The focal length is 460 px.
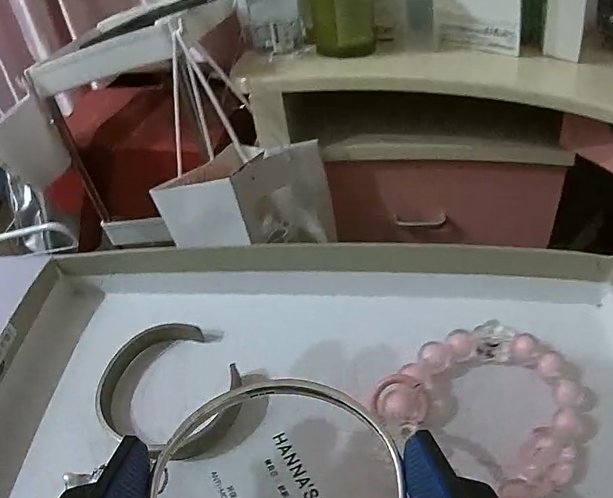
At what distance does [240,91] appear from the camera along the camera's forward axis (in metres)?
0.48

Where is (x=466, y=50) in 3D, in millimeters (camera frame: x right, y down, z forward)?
(195, -247, 500)

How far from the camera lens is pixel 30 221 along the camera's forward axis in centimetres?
68.4

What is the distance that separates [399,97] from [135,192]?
0.37m

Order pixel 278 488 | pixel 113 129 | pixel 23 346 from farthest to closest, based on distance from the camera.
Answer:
pixel 113 129 > pixel 23 346 > pixel 278 488

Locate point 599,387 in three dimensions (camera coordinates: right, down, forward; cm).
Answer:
(12.4, 5.2, 15.7)

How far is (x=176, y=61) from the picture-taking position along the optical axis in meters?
0.44

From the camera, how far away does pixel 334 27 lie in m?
0.47

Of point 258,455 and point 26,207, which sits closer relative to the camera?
point 258,455

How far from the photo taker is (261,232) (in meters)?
0.51

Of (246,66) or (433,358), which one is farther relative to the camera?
(246,66)

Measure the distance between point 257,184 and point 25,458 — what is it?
37.2 centimetres

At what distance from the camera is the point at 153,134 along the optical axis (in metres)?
0.56

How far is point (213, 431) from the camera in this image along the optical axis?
0.547 ft

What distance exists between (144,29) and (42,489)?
43.1 cm

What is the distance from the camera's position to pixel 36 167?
485 millimetres

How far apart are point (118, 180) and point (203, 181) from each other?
5.82 inches

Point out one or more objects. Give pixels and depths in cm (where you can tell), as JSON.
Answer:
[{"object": "cluttered desk", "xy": [502, 86], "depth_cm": 42.5}, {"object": "grey open cuff", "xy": [116, 372], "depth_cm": 19.1}, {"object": "paper bag", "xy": [250, 198], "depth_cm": 48.6}, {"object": "pink bead bracelet", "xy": [539, 421]}]
